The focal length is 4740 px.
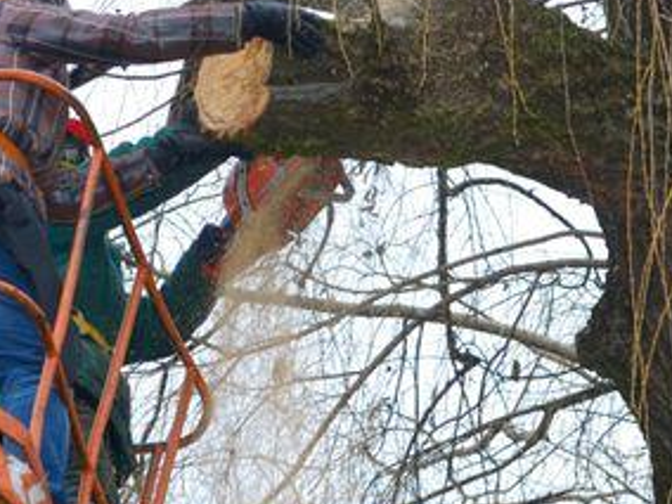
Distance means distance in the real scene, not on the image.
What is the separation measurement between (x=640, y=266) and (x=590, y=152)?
31 cm

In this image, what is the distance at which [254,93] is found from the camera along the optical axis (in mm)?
11449

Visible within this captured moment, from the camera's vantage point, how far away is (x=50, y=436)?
9.78 metres

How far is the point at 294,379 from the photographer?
40.6 feet

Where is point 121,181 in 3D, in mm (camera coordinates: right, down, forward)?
(-563, -187, 12444)

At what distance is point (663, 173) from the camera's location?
10.8 metres

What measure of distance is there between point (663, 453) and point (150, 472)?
3.94 feet

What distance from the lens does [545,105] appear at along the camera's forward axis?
11101 mm

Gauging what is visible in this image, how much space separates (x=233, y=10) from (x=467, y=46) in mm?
558

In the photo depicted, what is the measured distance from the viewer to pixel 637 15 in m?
10.6

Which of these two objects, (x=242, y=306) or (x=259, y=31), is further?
(x=242, y=306)

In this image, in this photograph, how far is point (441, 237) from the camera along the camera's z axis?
43.1 ft

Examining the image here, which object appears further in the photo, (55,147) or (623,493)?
(623,493)

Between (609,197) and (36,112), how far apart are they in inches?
55.6

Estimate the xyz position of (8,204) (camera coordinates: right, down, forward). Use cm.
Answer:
(-70, -10, 1011)

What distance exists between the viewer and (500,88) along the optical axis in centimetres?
1108

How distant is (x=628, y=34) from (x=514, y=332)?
2.28m

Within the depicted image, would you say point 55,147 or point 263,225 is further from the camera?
point 263,225

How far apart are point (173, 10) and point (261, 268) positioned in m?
2.19

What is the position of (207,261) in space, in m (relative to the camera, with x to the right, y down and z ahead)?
(-0.36, 0.03, 13.09)

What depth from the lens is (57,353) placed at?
28.7 feet
